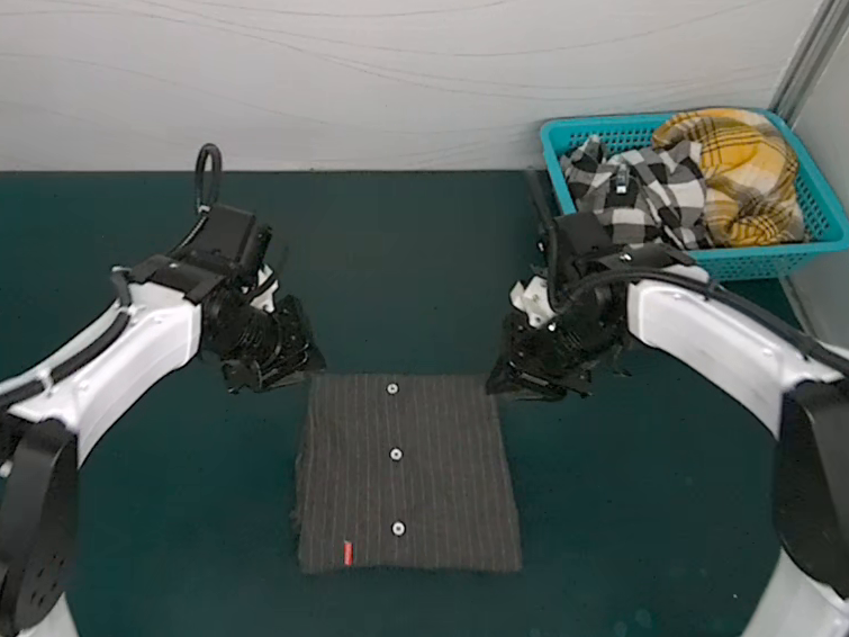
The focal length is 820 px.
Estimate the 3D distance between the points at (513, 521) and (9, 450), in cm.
55.7
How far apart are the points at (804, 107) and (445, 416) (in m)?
0.69
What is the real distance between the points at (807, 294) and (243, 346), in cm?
84.9
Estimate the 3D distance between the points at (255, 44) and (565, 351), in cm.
59.2
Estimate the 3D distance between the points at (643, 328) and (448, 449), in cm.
32.8
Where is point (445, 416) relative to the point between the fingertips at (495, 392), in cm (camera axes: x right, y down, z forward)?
-5.0, 3.6, 4.0
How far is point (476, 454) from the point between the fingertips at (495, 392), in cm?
7.3
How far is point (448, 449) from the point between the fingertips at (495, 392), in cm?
8.4
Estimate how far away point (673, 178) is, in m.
1.11
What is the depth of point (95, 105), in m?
1.17
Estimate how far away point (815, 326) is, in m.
1.13
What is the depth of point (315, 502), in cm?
88.3
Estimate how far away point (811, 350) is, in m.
0.55
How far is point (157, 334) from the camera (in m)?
0.60
